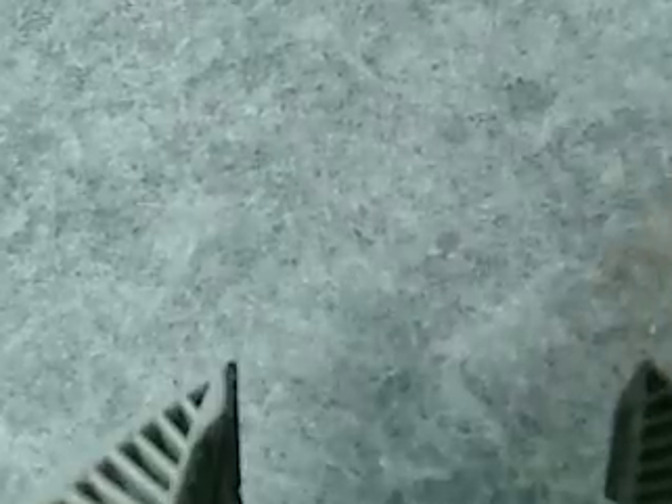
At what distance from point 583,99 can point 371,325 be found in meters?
0.065

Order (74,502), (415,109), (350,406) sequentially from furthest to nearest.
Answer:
(415,109), (350,406), (74,502)

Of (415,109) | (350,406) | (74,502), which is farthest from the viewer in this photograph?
(415,109)

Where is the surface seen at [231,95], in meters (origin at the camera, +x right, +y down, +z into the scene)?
(-0.023, -0.035, 0.207)

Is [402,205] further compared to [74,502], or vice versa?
[402,205]

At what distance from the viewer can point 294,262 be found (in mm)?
187

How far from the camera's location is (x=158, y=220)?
0.640 ft

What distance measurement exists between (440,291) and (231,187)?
0.162 ft

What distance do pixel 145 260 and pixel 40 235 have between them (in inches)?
0.95

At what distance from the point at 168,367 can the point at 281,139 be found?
5.4 cm

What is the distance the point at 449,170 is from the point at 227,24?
0.065 meters

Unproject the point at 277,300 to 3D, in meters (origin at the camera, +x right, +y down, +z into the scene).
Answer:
(-0.011, 0.009, 0.184)

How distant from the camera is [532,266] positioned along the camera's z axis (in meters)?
0.180

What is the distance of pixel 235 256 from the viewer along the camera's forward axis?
18.9 centimetres

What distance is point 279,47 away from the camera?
0.692 ft

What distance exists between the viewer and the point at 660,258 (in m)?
0.178

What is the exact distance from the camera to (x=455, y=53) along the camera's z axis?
0.204 m

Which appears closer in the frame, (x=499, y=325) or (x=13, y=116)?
(x=499, y=325)

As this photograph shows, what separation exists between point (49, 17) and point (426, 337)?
0.396 ft

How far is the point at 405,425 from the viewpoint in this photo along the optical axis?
0.171m

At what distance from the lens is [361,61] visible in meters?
0.206

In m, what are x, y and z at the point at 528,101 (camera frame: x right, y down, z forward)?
(0.040, -0.031, 0.196)
